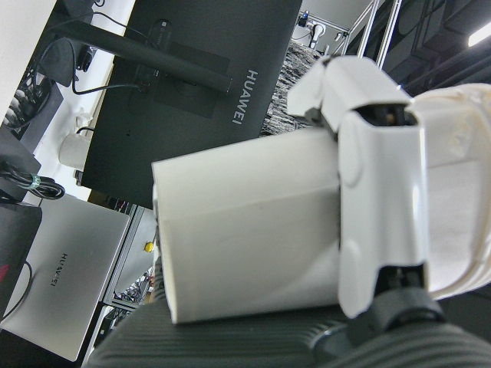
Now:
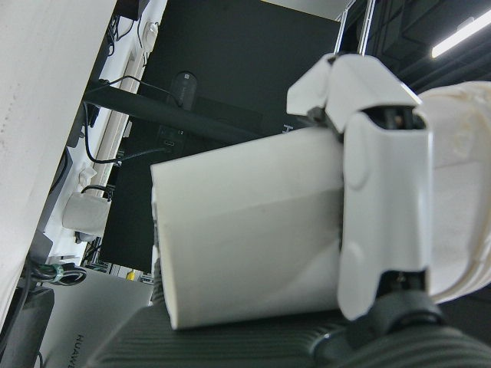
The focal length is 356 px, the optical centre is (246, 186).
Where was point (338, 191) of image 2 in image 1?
moved
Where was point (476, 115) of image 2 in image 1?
moved
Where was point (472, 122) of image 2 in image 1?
moved
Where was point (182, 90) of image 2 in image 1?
[160, 36]
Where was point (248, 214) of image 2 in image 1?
moved
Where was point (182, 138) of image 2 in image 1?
[158, 78]
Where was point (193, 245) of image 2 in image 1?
moved
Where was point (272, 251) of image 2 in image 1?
moved
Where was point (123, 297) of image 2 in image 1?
[103, 224]
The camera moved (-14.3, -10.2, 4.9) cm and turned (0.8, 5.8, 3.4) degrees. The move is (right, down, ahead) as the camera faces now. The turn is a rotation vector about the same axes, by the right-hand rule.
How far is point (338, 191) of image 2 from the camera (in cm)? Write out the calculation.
In image 1: it moved, so can't triangulate
Estimated depth: about 10.4 cm
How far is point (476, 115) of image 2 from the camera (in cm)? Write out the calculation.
In image 1: it moved, so can't triangulate
Estimated depth: about 11.5 cm
